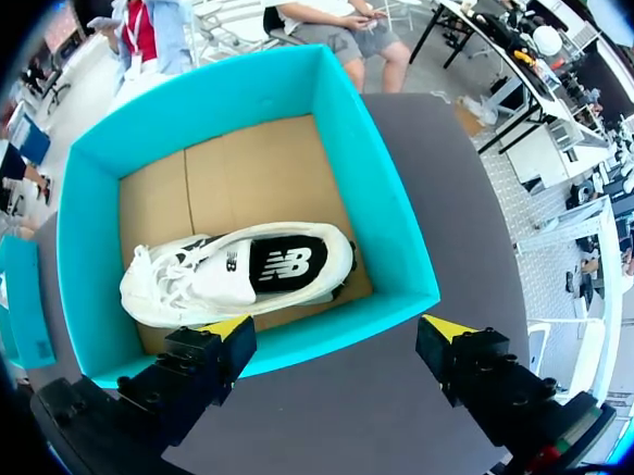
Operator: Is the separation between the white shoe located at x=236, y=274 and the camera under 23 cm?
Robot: yes
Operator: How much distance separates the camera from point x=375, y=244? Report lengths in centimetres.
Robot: about 24.1 cm
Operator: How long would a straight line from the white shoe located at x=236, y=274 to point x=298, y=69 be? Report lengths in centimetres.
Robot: about 24.5 cm
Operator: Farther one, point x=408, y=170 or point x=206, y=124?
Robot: point x=408, y=170
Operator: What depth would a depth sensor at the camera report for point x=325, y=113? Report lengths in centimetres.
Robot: about 26.7 cm
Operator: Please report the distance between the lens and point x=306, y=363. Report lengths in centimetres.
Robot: about 26.5 cm
